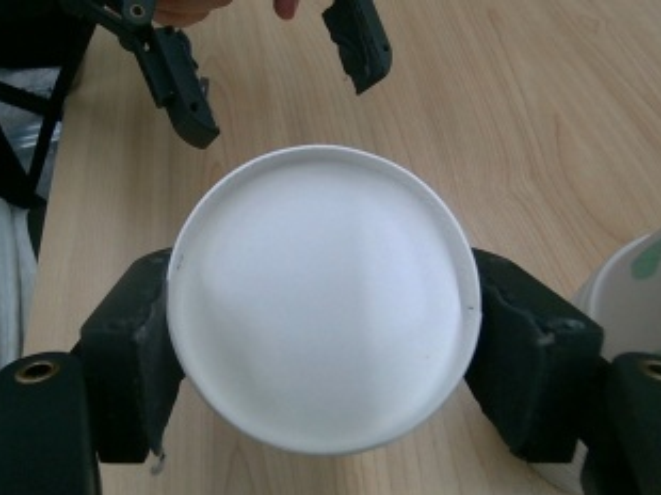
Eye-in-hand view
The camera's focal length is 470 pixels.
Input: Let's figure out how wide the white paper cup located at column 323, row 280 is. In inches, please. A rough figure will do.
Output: 2
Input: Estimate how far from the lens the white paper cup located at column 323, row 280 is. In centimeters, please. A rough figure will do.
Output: 8
